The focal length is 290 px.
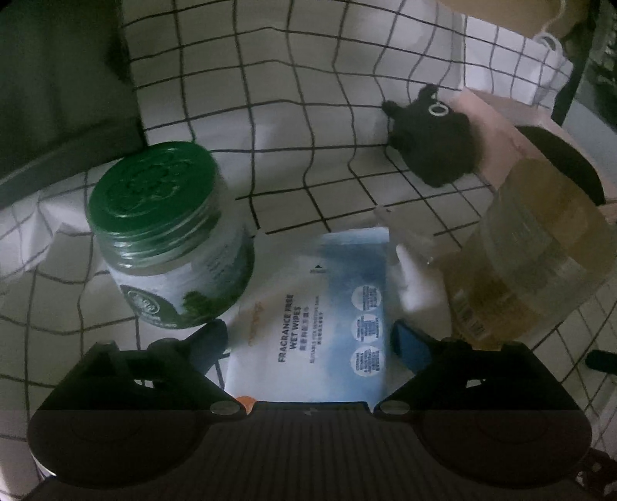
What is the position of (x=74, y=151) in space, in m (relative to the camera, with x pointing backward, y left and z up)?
(-0.101, 0.117, 0.051)

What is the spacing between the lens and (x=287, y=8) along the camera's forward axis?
172mm

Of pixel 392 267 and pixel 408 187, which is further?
pixel 408 187

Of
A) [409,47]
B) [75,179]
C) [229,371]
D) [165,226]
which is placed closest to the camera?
[165,226]

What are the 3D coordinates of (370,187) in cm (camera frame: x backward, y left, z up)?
(-23.4, -5.1, 5.6)

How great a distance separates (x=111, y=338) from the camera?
0.464 ft

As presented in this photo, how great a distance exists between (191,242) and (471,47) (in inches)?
14.90

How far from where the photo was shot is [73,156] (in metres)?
0.10

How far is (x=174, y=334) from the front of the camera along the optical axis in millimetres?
147

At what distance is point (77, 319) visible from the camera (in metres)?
0.14

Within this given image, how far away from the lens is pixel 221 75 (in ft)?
0.60

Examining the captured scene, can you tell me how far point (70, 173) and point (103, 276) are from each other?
3.13 inches

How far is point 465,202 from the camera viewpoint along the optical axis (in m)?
0.23

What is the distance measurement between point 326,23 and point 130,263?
0.784ft

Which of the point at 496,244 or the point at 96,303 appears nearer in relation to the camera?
the point at 496,244

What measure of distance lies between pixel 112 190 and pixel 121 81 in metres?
0.05

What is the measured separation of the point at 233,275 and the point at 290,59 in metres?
0.19

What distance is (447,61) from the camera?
0.24 metres

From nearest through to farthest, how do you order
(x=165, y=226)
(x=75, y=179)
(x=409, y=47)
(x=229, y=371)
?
1. (x=165, y=226)
2. (x=229, y=371)
3. (x=75, y=179)
4. (x=409, y=47)

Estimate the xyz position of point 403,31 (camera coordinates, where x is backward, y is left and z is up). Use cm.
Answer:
(-20.0, -8.8, 20.9)

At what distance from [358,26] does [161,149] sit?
8.05 inches

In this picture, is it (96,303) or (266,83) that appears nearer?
(96,303)

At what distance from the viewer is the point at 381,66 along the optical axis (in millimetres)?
236
